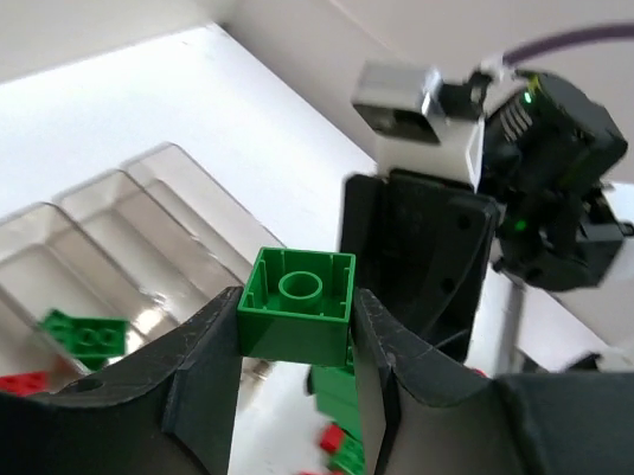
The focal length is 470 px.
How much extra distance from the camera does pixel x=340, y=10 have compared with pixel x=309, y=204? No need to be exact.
My estimate is 11 centimetres.
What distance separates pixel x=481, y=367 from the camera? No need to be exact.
Roughly 66 centimetres.
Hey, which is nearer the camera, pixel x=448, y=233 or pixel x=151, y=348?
Pixel x=151, y=348, by the look of it.
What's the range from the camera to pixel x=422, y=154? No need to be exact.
Its depth is about 24 centimetres.
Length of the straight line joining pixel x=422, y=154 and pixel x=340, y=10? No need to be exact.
63 centimetres
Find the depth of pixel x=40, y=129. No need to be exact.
About 50 centimetres.
